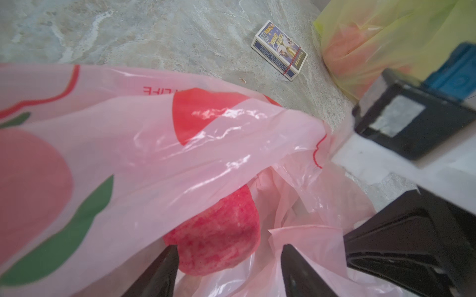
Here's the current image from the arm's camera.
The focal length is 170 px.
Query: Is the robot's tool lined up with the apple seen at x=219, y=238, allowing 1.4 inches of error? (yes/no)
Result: yes
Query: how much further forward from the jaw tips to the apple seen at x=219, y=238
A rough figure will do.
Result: 1 inch
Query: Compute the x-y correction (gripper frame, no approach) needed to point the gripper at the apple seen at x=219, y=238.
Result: left by 0.4 inches, down by 0.9 inches
